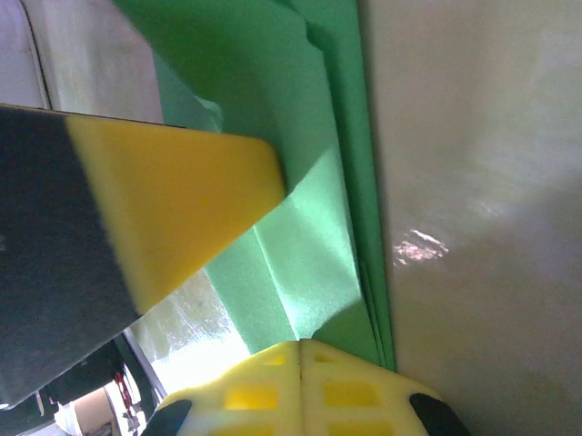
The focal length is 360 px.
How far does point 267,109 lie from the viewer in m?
0.079

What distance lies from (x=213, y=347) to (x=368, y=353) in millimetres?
101

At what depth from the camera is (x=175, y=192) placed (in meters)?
0.063

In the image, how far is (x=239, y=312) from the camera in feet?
0.412

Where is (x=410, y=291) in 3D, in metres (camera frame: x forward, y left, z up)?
(0.066, -0.022, -0.013)

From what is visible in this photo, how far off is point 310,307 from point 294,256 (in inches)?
0.52

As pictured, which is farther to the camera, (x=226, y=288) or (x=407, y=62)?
(x=226, y=288)

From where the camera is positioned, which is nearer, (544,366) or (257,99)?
(544,366)

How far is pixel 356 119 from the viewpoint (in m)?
0.064

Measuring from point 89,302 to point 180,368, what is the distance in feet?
0.573

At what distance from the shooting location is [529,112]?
4.4 centimetres

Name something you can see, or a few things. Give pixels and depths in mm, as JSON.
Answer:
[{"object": "paper", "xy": [308, 255], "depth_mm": 83}]

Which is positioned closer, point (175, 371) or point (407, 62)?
point (407, 62)

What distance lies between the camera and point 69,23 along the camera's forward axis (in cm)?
21.5

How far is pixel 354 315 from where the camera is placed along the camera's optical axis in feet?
0.251

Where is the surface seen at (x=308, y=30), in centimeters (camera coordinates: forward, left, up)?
(6.5, -0.3, 3.5)

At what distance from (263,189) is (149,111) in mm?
96

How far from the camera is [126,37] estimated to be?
14.7cm
